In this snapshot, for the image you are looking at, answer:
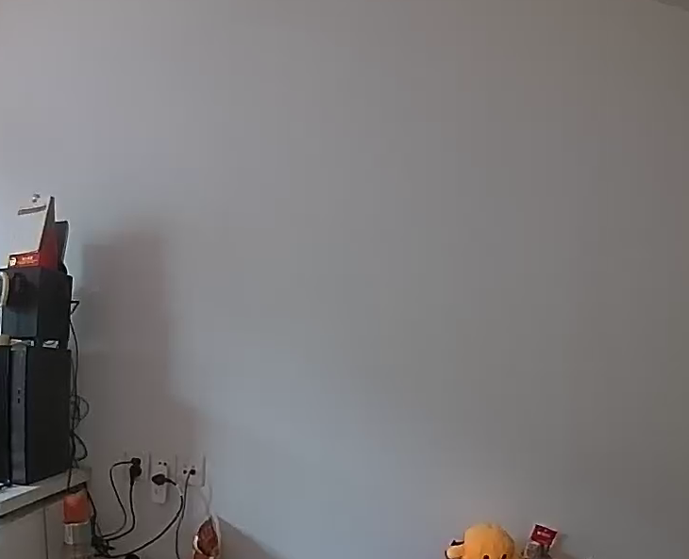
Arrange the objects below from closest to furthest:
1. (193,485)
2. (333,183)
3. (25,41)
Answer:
(193,485) → (333,183) → (25,41)

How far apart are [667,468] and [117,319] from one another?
1.802m

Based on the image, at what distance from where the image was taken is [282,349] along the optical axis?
5.459ft

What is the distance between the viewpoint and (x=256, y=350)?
1663 mm

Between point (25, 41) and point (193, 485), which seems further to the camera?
point (25, 41)

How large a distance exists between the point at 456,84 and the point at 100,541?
1847 millimetres

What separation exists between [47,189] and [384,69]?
3.862ft

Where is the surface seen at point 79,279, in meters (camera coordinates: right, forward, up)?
(-0.824, 1.709, 0.028)

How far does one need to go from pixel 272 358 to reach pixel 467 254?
659 millimetres

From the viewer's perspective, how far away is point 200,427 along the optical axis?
5.302ft

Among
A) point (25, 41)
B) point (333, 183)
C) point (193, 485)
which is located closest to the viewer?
point (193, 485)

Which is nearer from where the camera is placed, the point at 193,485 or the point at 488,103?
the point at 193,485

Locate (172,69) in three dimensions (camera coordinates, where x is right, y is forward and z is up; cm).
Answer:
(-55.8, 186.1, 74.9)

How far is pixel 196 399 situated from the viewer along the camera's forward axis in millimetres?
1632

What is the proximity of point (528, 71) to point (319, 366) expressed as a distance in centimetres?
123.6

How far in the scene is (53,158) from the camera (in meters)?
1.802

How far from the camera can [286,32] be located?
1886 mm

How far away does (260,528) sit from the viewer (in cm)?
155.8

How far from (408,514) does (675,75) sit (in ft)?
6.167

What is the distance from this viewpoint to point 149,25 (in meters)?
1.903

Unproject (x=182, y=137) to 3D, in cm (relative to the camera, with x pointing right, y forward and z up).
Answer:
(-50.3, 180.6, 47.8)

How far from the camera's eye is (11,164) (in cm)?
180.2

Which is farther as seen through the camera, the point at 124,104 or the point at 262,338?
the point at 124,104
